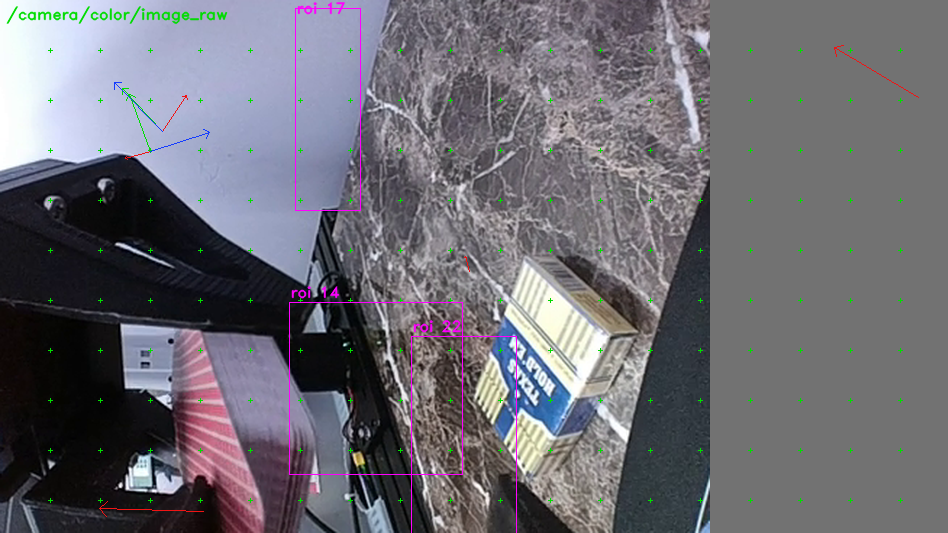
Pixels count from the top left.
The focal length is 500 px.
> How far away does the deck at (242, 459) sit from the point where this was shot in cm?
It's about 7.8 cm away.
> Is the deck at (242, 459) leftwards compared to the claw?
Yes.
